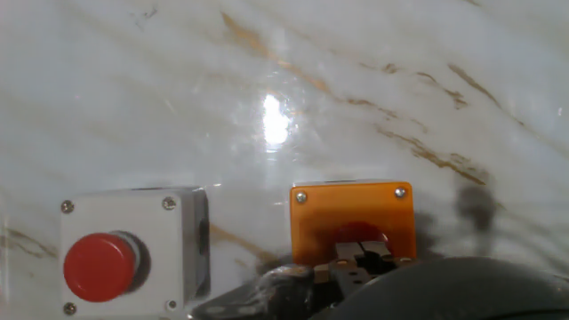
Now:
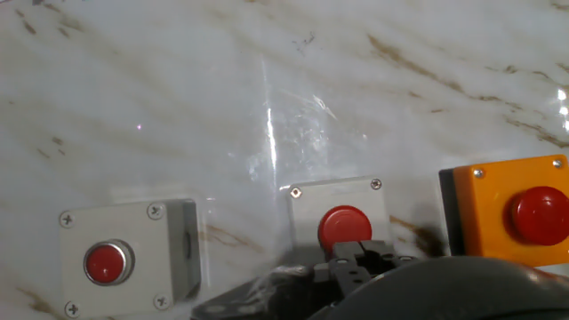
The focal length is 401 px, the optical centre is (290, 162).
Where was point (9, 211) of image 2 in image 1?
out of view
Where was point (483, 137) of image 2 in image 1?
[348, 148]
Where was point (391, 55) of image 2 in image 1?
[248, 40]
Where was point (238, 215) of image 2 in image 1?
[49, 219]
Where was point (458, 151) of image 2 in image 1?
[317, 162]
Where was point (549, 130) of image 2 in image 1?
[428, 145]
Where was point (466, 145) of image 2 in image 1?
[327, 156]
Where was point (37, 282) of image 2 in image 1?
out of view
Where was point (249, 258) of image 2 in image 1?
[58, 270]
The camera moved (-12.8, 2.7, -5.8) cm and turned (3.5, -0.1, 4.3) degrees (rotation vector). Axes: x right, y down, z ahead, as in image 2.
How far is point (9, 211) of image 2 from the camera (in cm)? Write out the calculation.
Same point in image 1: out of view, so can't triangulate
Estimated depth: about 35.4 cm
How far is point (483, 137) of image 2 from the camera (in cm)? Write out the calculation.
Same point in image 1: (348, 148)
Lens distortion: small
Without the rotation = (348, 148) rotated by (-3.5, 0.1, -4.3) degrees = (348, 168)
Parallax in x = 348 - 483 = -135 px
Pixels from centre = 348 - 290 = 58 px
Depth = (focal length * move right - pixels from centre * move ahead) / parallax = (401 * (-12.8) - 58 * (-5.8)) / (-135) = (-5132.8 - (-336.4)) / (-135) = -4796.4 / (-135) = 35.5 cm
